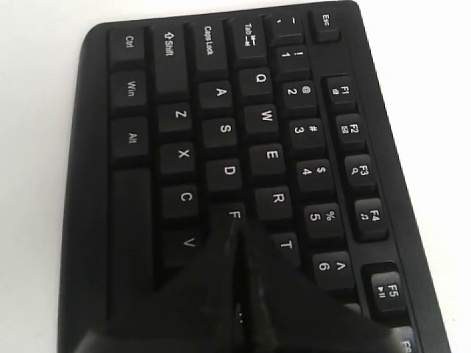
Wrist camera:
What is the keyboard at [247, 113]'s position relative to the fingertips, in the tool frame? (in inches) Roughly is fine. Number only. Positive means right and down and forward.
0, -1, 2
